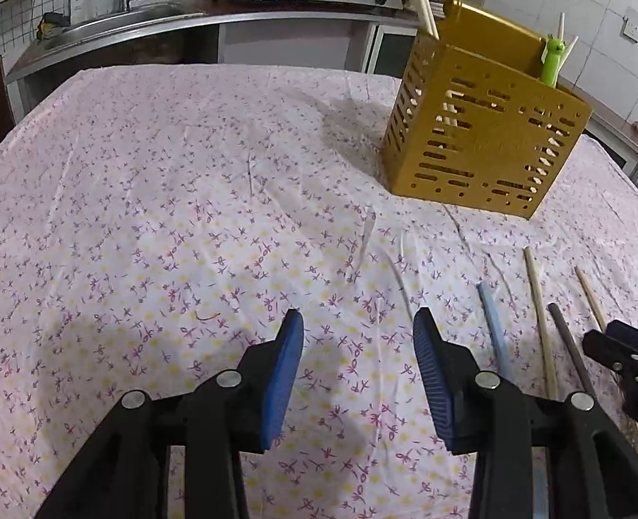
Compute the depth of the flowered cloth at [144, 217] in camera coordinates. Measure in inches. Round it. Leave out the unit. 8
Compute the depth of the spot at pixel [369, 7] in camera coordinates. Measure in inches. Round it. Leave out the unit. 39
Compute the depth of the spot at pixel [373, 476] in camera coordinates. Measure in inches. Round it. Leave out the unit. 5
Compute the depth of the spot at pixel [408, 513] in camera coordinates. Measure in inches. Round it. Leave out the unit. 5
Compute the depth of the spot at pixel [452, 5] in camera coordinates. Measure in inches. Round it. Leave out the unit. 8
